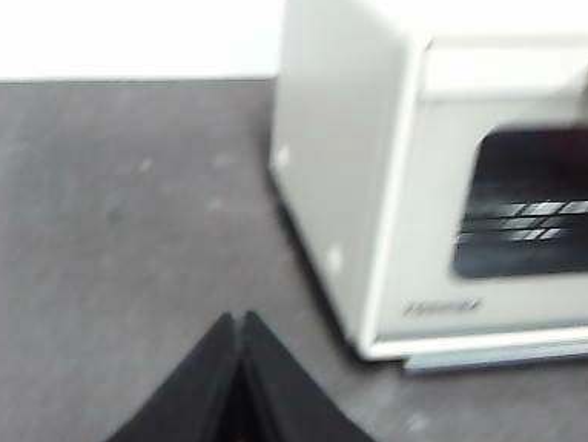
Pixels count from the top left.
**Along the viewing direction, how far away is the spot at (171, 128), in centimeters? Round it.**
65 cm

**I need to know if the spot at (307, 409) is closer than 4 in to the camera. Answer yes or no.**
Yes

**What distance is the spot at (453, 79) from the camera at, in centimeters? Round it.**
29 cm

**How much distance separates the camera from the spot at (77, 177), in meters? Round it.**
0.56 m

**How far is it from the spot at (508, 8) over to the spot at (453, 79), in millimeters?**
43 mm

